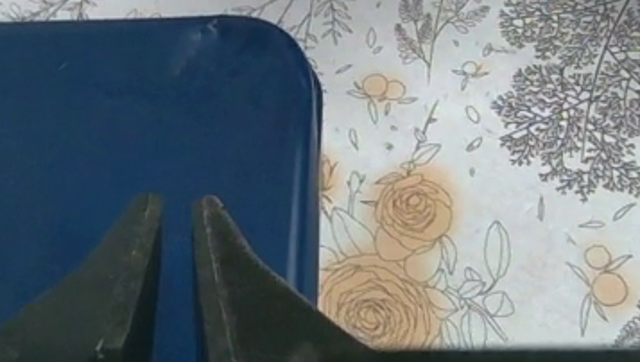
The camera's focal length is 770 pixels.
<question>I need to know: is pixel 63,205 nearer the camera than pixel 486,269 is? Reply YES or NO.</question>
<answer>YES.</answer>
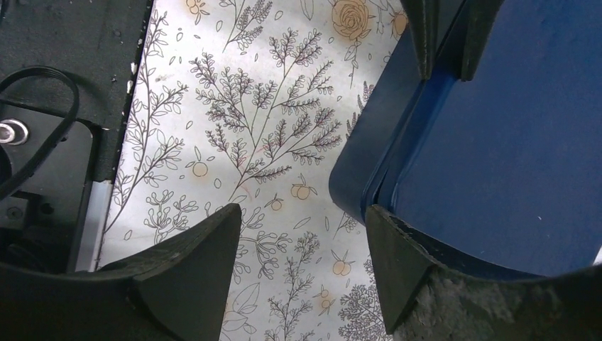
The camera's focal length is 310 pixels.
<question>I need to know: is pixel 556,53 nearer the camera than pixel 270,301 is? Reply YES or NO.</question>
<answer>YES.</answer>
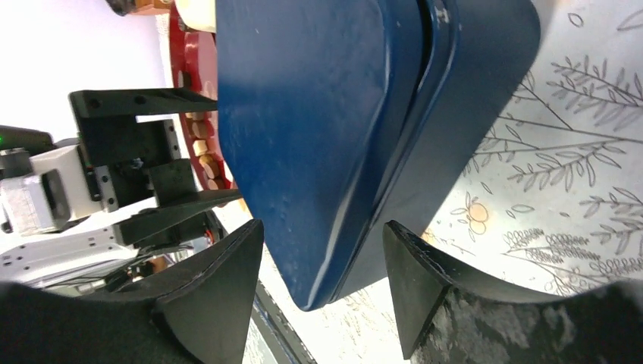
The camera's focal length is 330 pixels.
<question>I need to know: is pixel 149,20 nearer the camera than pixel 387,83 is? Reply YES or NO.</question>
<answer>NO.</answer>
